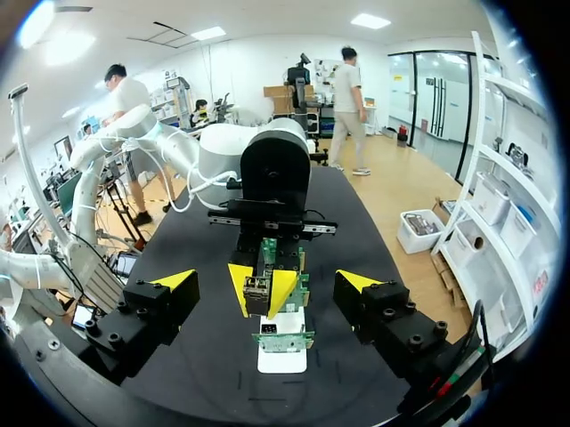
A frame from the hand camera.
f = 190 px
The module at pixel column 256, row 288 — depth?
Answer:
It's about 0.3 feet away.
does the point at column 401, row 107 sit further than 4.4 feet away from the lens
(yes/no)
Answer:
yes
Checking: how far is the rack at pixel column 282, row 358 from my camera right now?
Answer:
About 0.8 feet from the camera.
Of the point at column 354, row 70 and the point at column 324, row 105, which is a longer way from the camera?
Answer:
The more distant is the point at column 324, row 105.
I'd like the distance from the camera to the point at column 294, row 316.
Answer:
The camera is 0.9 feet from the point at column 294, row 316.
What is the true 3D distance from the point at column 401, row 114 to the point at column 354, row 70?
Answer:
Roughly 10.2 feet.
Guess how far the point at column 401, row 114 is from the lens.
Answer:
It's roughly 11.2 feet from the lens.
